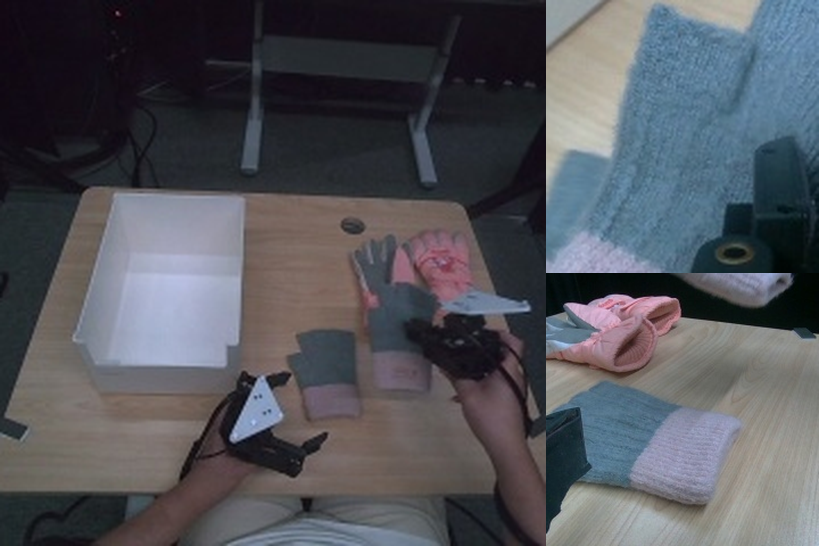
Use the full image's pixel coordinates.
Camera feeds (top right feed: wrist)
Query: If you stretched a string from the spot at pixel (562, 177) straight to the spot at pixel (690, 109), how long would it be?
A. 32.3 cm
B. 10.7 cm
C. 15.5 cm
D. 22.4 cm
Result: C
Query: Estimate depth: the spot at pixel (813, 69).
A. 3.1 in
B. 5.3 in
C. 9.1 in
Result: B
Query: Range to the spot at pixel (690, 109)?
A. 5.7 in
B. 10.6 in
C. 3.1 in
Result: A
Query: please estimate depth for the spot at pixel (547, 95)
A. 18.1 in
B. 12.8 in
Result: B
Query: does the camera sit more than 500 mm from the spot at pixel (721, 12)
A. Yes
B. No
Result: B
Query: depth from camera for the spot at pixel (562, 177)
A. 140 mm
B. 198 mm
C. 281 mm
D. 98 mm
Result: C
